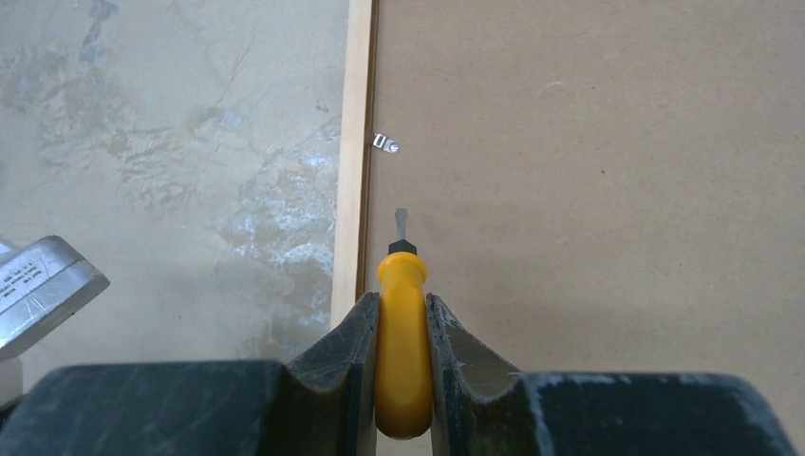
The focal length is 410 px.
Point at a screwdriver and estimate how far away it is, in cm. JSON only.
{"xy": [403, 389], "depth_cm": 10.0}
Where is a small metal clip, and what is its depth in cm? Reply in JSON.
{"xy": [383, 142], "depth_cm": 24.5}
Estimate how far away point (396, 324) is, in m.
0.119
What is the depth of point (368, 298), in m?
0.137
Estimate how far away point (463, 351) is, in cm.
9.0
